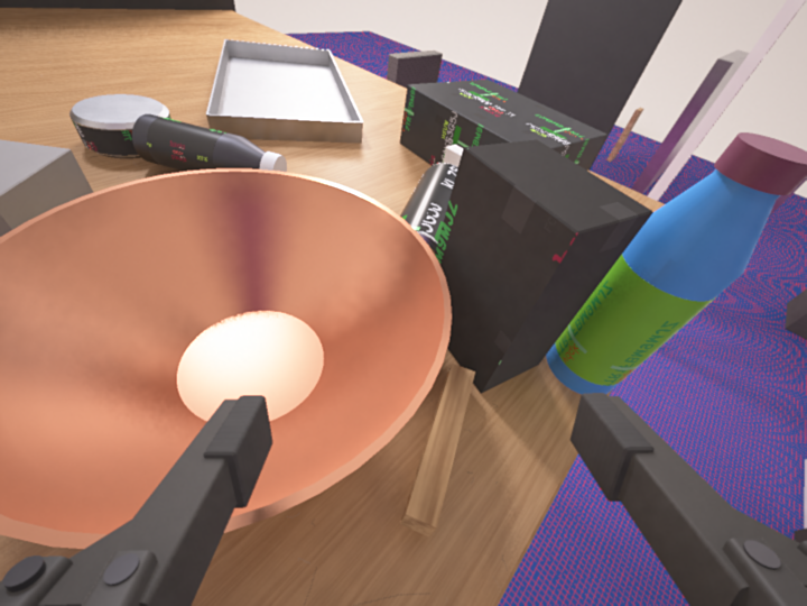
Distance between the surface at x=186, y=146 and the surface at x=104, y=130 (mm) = 87
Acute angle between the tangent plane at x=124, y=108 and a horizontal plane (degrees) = 0
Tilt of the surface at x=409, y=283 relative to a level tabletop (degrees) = 54
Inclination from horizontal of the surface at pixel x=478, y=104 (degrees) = 0
